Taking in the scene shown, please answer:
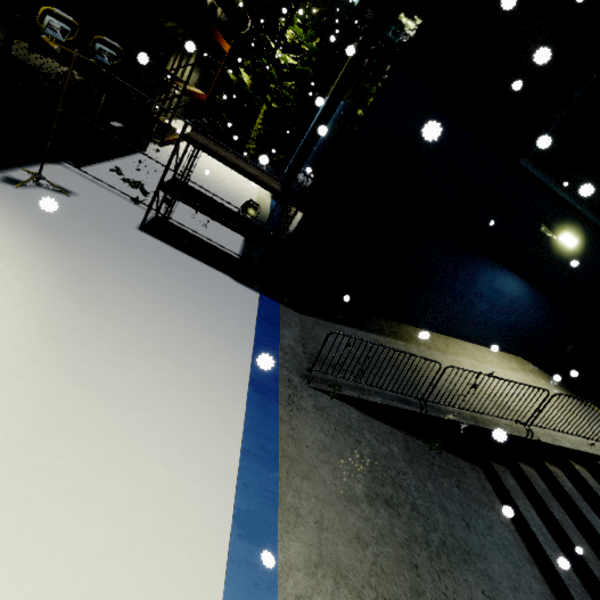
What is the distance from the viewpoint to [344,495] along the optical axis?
4.50 m

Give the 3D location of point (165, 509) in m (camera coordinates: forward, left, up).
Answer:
(3.23, 1.19, -1.86)

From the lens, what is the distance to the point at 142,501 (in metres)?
3.17

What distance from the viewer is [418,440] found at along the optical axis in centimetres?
658

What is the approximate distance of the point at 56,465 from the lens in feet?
9.95

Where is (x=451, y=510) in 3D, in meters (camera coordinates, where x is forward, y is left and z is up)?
(5.44, -2.26, -3.15)

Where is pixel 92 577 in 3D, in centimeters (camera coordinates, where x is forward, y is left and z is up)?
(258, 146, -196)

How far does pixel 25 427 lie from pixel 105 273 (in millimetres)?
2874

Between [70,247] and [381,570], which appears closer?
[381,570]

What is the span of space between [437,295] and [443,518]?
5.47 meters

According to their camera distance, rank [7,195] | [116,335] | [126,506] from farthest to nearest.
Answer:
1. [7,195]
2. [116,335]
3. [126,506]

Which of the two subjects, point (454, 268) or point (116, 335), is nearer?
point (116, 335)

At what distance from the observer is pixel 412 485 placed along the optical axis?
5419mm

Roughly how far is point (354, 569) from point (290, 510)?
0.85m

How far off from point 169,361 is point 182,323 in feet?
3.07

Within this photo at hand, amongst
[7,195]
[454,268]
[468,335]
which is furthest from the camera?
[468,335]

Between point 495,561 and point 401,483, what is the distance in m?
1.59

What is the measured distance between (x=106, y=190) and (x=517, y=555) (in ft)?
32.9

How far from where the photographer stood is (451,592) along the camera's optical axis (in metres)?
4.20

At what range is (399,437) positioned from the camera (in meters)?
6.29

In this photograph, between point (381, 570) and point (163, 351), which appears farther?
point (163, 351)

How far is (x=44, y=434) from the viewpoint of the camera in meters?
3.19

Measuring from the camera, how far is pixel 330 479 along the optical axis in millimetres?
4596
